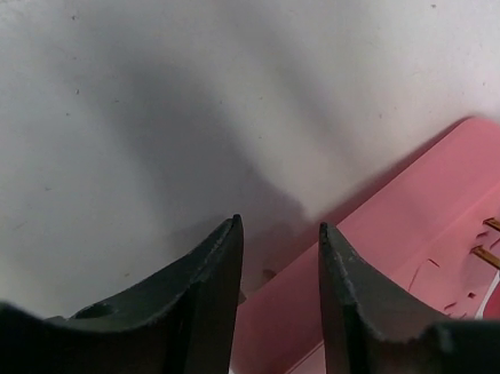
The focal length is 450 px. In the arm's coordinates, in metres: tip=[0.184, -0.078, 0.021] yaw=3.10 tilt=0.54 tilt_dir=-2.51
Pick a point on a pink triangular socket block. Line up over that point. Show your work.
Pink triangular socket block: pixel (418, 228)
Where the gripper would land: (263, 204)
Error right in the picture ~ 0.041 m
Error up in the picture ~ 0.002 m
Picture right, in the arm's axes = (cos(yaw), sin(yaw)) = (cos(3.10), sin(3.10)) = (-0.999, 0.042)
Picture up, in the arm's axes = (-sin(yaw), cos(yaw)) = (-0.042, -0.999)
Move = error right * picture right + error up * picture up = 0.041 * (-0.999, 0.042) + 0.002 * (-0.042, -0.999) = (-0.041, 0.000) m
Goal = tip + move = (0.184, -0.078) + (-0.041, 0.000) = (0.143, -0.078) m
Distance to move = sqrt((-0.041)**2 + 0.000**2) = 0.041 m
Already lined up (within 0.02 m)? 0.041 >= 0.02, so no
